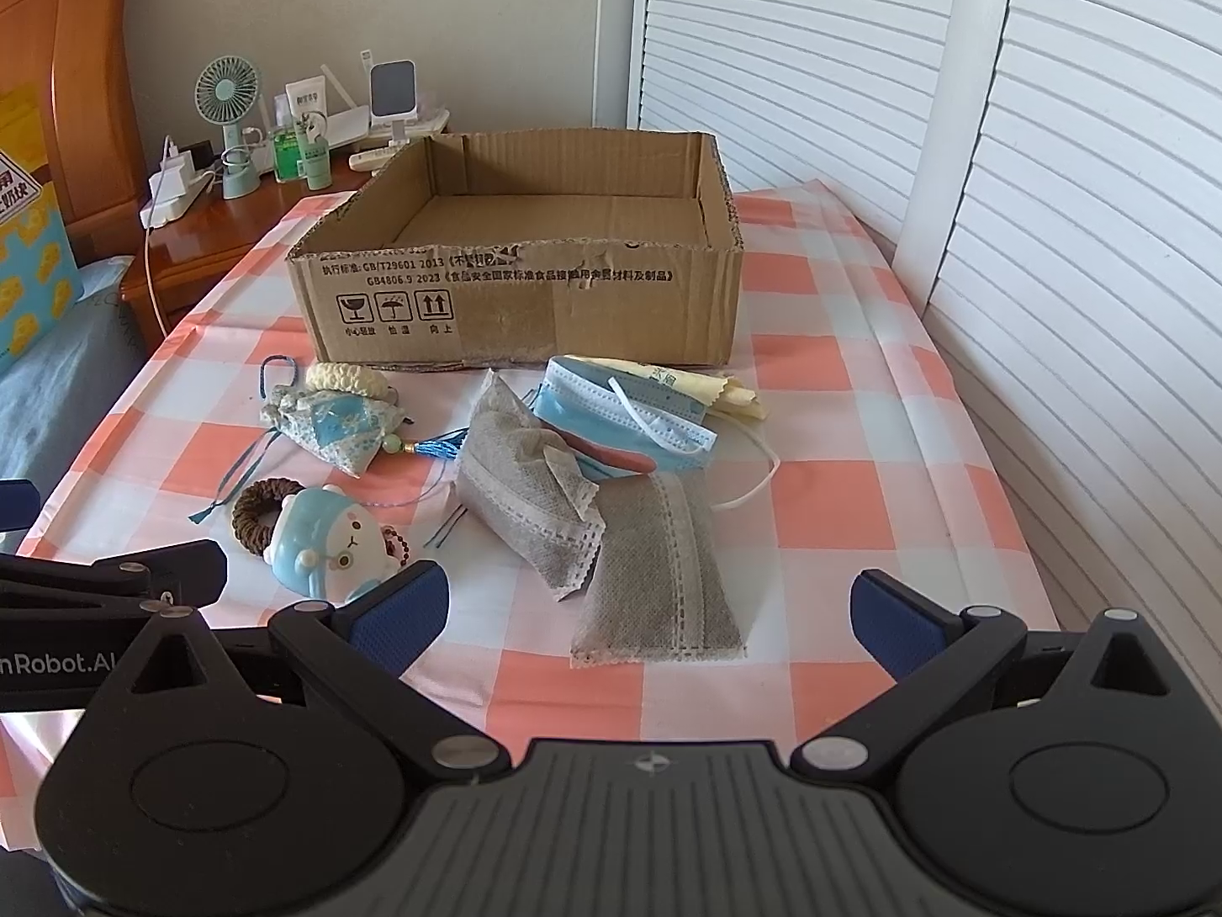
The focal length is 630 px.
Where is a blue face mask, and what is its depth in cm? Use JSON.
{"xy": [610, 408], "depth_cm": 28.1}
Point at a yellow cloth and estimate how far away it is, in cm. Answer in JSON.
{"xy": [722, 393], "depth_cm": 29.6}
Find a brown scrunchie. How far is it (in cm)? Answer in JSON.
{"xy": [263, 500], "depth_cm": 26.1}
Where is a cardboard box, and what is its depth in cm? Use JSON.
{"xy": [484, 249], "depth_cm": 30.5}
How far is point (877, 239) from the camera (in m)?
0.57
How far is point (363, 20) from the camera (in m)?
0.80
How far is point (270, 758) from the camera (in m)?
0.05
